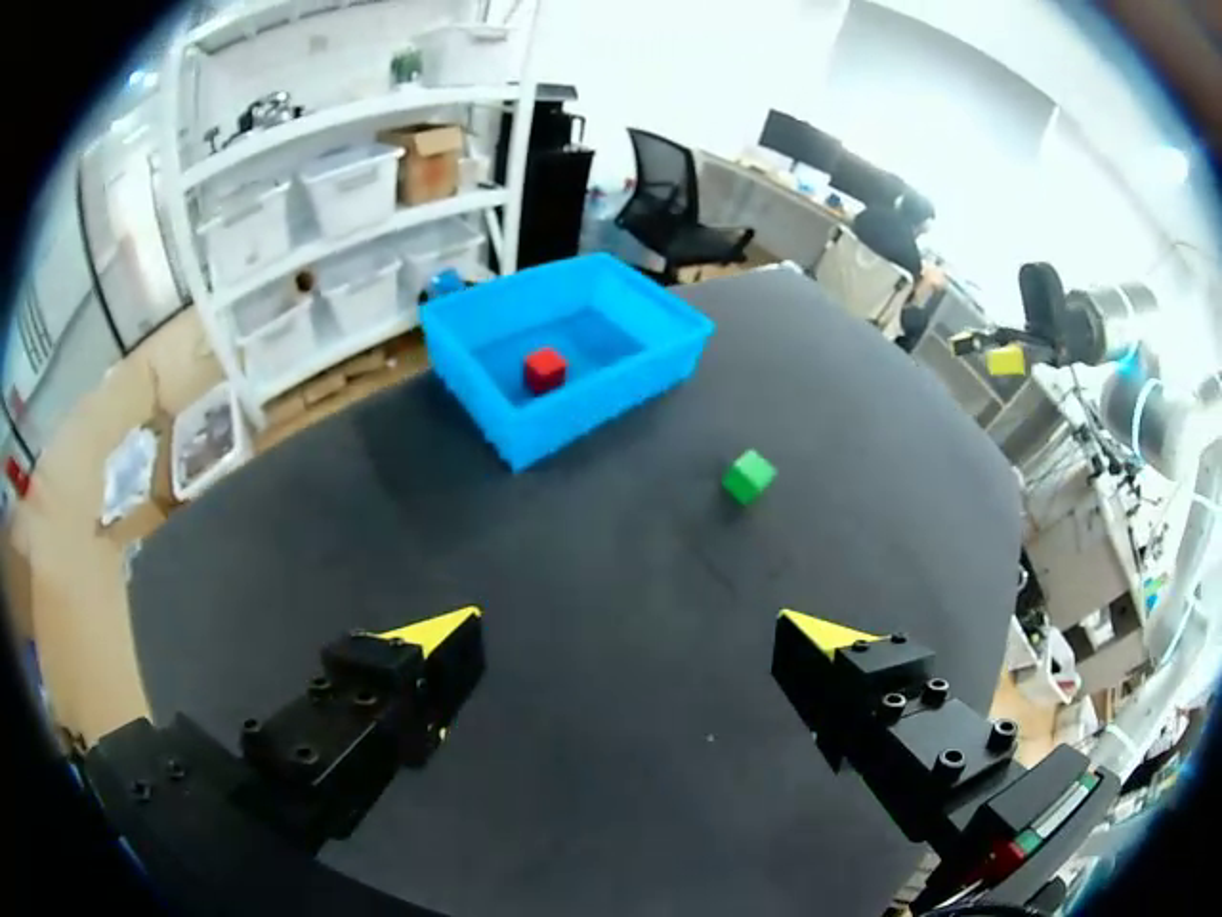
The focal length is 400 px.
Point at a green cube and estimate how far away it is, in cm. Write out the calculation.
Location: (753, 472)
Edges: (731, 494), (765, 461)
Size in pixels = √((765 − 731)² + (494 − 461)²) = 47 px
Physical size ≈ 4.1 cm
Depth = focal length × physical size ÷ size in pixels = 400 × 4.1 ÷ 47 = 34.9 cm
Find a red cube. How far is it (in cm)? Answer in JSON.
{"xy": [545, 363], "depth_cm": 34.3}
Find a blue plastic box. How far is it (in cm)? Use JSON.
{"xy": [631, 339], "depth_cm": 44.0}
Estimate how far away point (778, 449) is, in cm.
39.1
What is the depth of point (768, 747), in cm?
21.8
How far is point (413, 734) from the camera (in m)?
0.060
